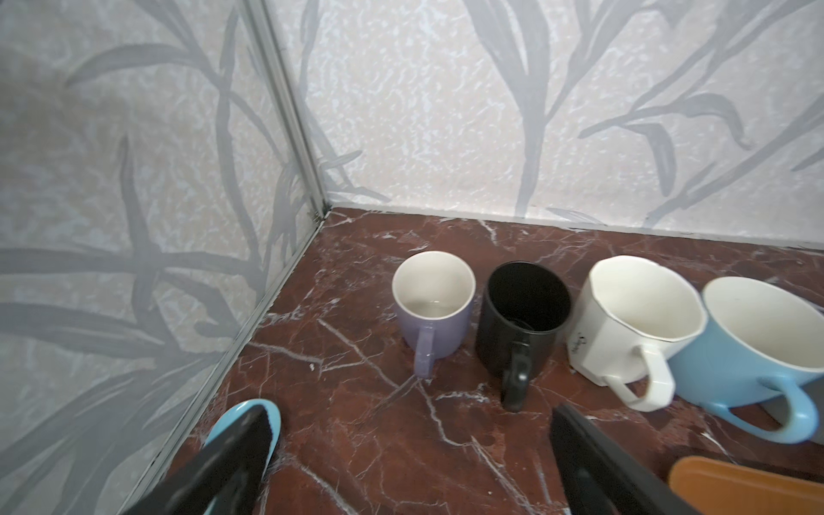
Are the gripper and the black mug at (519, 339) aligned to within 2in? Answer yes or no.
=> No.
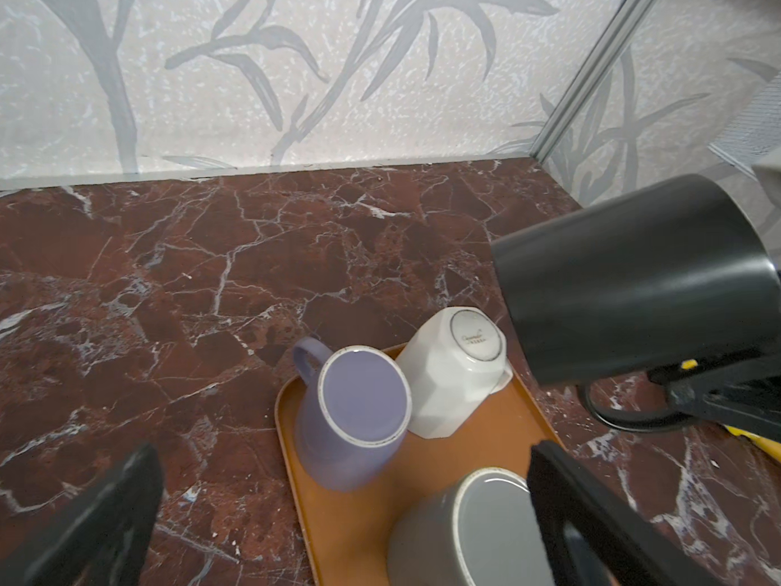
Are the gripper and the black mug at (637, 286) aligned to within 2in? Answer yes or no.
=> No.
